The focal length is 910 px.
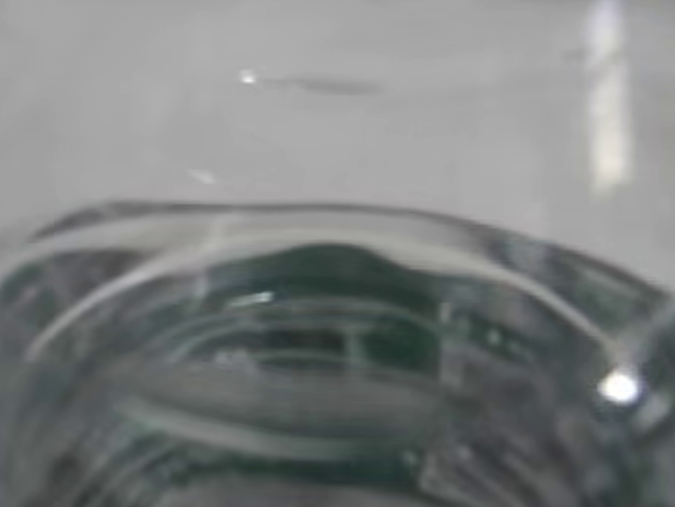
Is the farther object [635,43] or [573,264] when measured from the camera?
[635,43]

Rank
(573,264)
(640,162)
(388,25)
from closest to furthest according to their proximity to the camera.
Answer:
(573,264), (640,162), (388,25)

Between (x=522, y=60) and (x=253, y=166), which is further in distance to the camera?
(x=522, y=60)

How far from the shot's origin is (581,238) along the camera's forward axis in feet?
0.94

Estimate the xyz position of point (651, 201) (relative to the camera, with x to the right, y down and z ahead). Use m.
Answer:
(0.104, -0.017, 0.309)

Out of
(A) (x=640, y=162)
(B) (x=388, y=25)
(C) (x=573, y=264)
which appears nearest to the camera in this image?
(C) (x=573, y=264)

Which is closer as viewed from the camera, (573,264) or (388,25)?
(573,264)

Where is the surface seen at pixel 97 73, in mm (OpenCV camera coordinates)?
(-93, -70, 349)

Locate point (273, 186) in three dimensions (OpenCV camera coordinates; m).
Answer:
(-0.021, -0.022, 0.297)

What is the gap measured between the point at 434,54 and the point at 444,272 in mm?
167

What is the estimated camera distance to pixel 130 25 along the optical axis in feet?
1.28

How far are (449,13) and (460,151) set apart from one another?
12.8 centimetres

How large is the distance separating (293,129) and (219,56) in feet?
0.21

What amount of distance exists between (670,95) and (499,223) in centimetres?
13.3

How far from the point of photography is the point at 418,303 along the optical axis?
0.24 meters

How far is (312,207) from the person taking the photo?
0.28 meters

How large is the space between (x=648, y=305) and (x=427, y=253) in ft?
0.20

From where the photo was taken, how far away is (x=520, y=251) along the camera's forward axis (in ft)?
0.90

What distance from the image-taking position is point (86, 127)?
12.28 inches

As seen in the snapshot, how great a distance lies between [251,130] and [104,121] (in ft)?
0.17

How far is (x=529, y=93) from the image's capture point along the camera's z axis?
37.2 cm

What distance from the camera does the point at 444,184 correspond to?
30.9cm

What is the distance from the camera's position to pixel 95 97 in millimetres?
333
